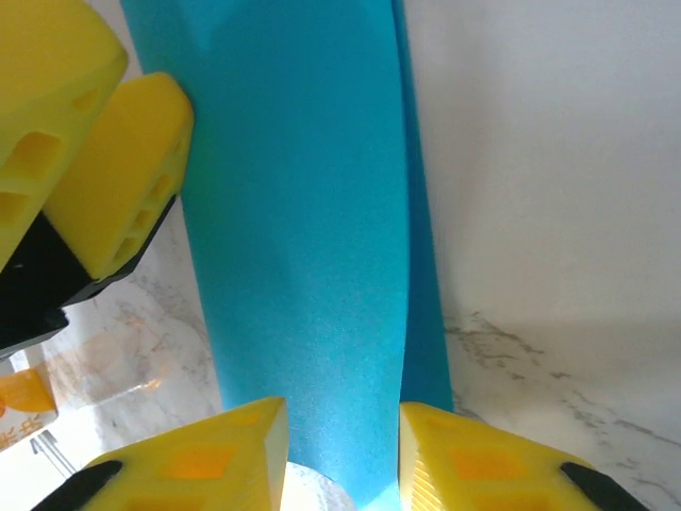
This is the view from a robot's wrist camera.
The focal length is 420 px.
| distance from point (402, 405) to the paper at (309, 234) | 4.9cm |
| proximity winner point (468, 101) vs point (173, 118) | Point (468, 101) |
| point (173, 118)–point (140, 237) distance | 4.3cm |
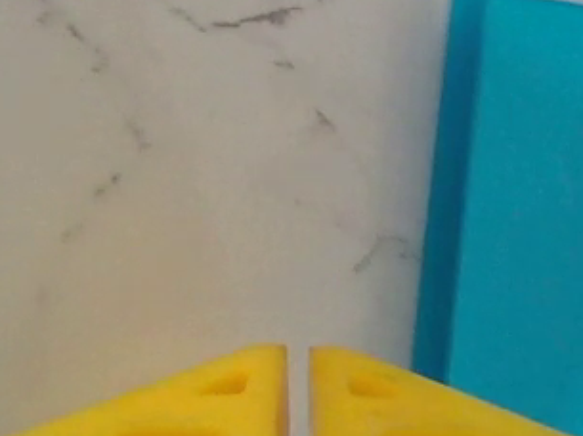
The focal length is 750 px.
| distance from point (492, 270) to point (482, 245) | 0.5cm |
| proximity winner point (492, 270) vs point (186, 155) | Point (186, 155) |
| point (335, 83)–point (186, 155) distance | 2.4cm |
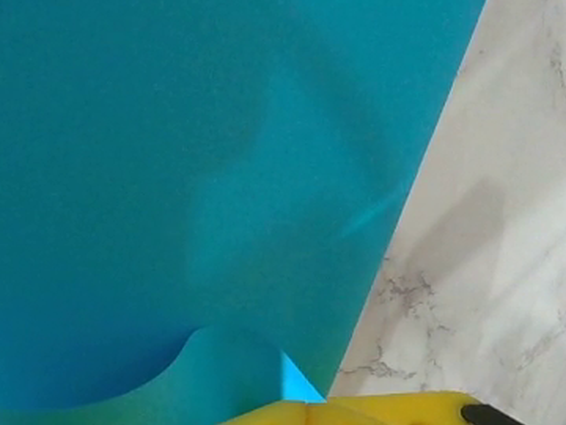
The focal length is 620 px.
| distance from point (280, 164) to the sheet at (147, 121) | 2.8cm |
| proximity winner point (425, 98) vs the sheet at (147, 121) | The sheet at (147, 121) |
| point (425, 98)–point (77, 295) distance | 8.1cm |
